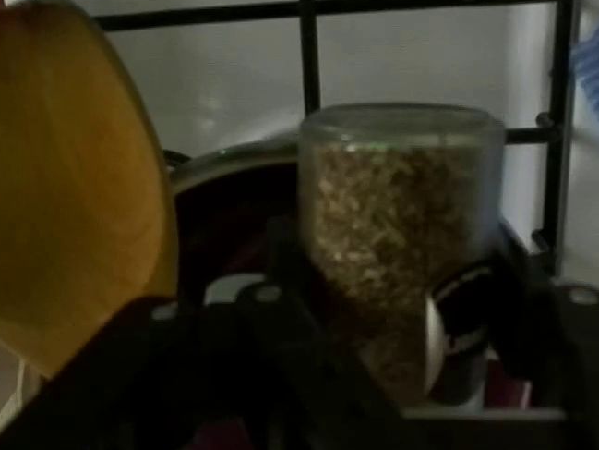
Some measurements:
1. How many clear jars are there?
There is one clear jar.
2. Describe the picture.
A dark close-up shows a gripper around a clear jar of dried brownish flakes, with a wooden utensil on the left and a black wire grid behind.
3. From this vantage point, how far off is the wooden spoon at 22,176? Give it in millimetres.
173 mm.
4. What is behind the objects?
A black wire grid and a pale wall
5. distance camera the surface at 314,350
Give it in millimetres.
102 mm.
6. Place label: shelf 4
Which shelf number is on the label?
Shelf 4
